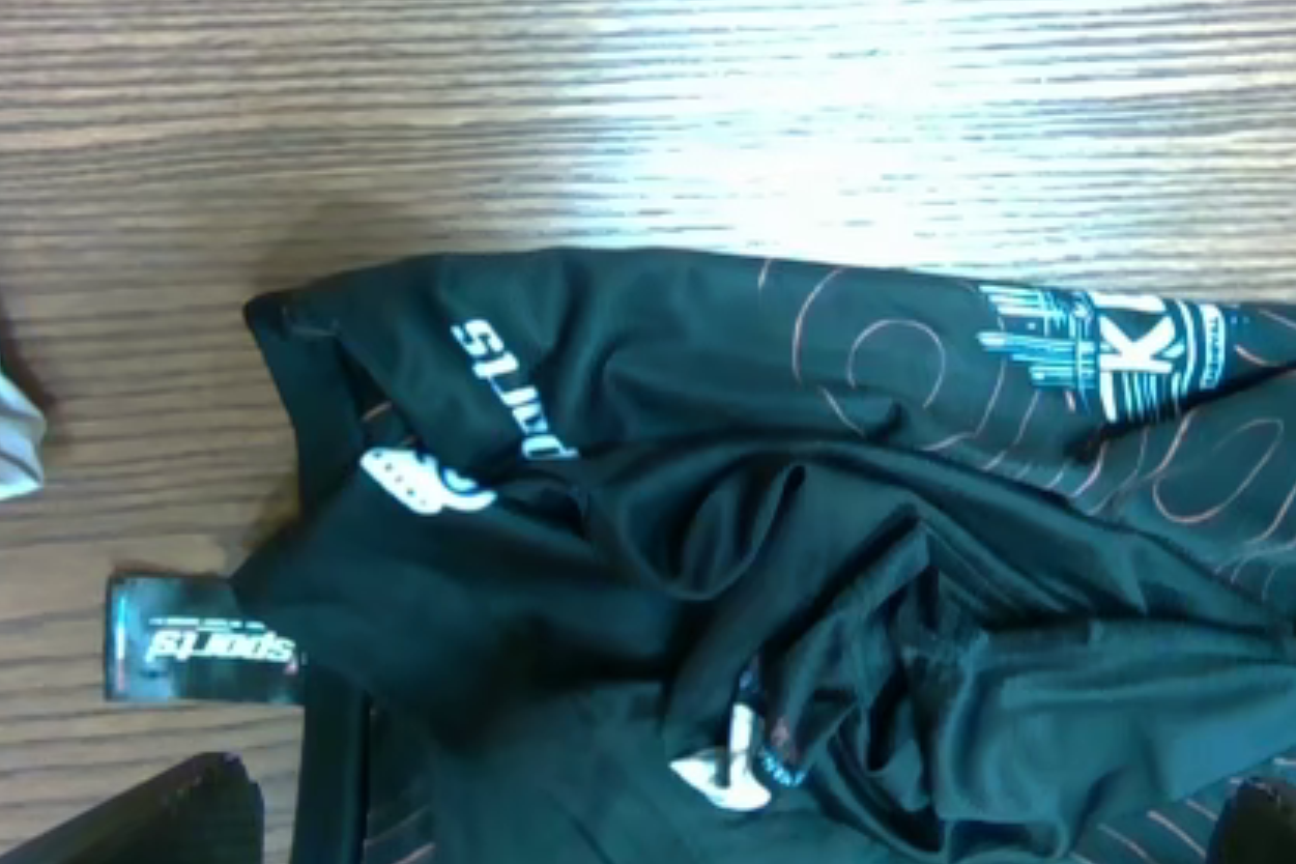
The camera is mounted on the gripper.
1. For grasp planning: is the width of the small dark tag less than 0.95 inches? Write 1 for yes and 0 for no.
0
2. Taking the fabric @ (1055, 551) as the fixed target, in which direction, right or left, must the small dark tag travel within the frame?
Right
